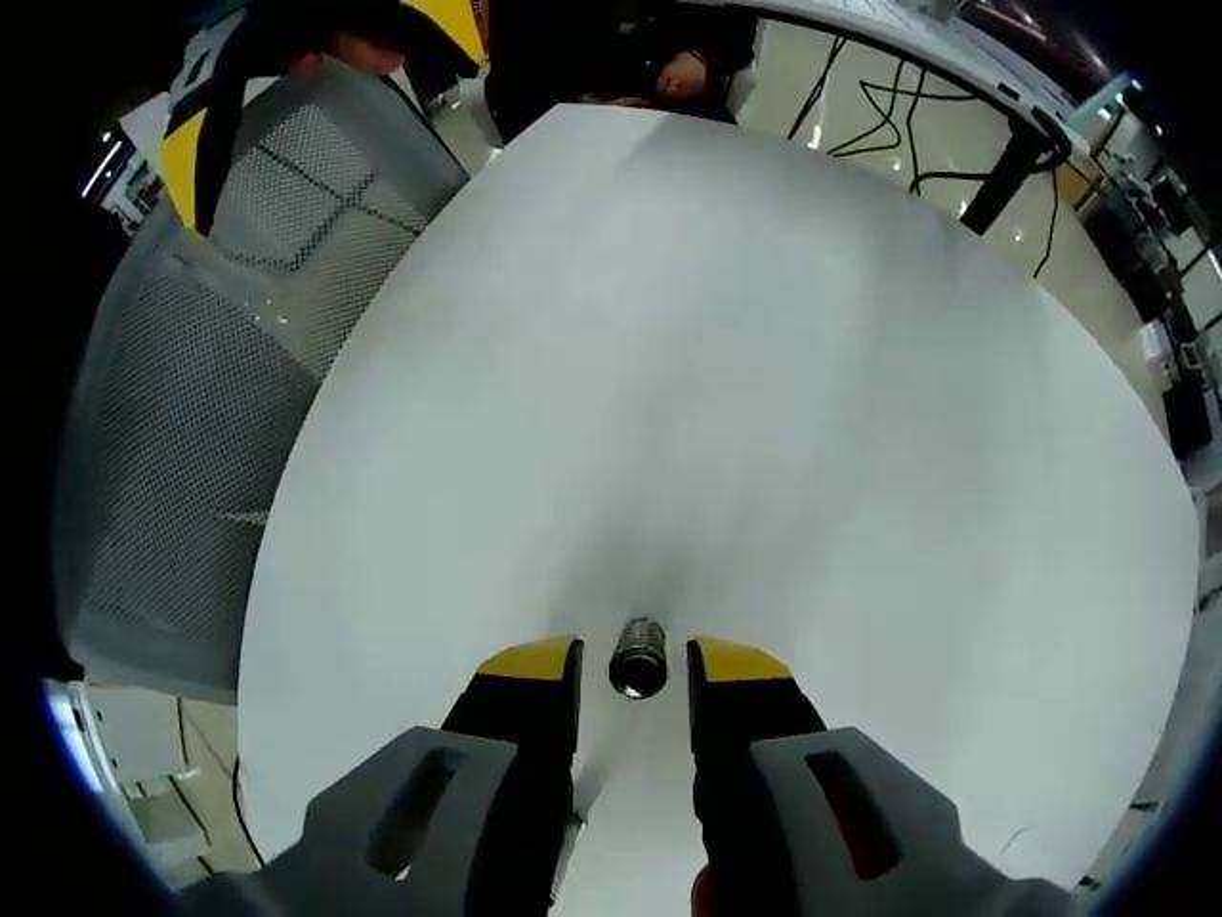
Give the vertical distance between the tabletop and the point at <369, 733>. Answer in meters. 0.000
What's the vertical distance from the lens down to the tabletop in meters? 0.160
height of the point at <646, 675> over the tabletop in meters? 0.055
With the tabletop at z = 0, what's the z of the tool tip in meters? 0.023
